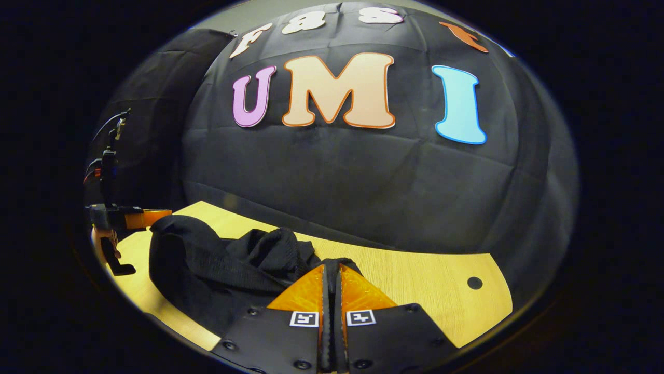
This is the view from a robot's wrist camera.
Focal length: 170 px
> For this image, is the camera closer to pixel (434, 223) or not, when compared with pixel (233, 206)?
Yes.
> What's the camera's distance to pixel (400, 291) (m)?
The camera is 0.262 m from pixel (400, 291).
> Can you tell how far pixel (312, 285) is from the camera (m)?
Approximately 0.104 m.
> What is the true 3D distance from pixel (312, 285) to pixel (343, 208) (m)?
Around 0.433 m, point to point.
